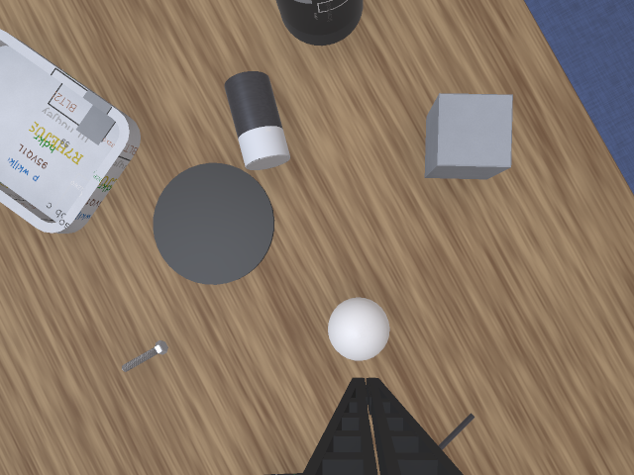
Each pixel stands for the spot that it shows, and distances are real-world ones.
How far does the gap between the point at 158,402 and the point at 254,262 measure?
130 millimetres

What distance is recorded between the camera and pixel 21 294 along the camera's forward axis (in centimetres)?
31.4

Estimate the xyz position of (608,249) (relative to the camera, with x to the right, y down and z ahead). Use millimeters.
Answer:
(215, 9, 270)

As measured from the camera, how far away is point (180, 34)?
12.06 inches

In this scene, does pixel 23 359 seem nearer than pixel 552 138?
No

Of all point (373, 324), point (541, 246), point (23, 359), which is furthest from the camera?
point (23, 359)

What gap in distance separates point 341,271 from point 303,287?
0.031m

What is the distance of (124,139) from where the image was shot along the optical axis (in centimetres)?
29.3

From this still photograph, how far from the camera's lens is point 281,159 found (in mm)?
280

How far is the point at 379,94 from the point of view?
0.289 meters

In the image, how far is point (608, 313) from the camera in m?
0.269

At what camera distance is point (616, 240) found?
0.883 feet

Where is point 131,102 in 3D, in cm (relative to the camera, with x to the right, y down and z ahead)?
(-14.3, -10.5, 30.9)

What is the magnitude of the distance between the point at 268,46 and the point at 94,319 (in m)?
0.250

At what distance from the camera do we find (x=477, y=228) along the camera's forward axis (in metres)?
0.280

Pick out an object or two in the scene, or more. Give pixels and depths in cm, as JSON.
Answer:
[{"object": "battery", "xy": [257, 121], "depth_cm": 26.5}, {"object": "ball", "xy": [359, 329], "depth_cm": 24.5}, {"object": "block", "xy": [469, 136], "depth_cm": 23.7}, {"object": "tray", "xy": [28, 133], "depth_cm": 31.4}, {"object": "bolt", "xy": [147, 355], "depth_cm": 29.6}, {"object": "coaster", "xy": [213, 224], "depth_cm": 29.6}]

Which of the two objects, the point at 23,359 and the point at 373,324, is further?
the point at 23,359

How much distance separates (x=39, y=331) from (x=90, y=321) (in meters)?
0.041
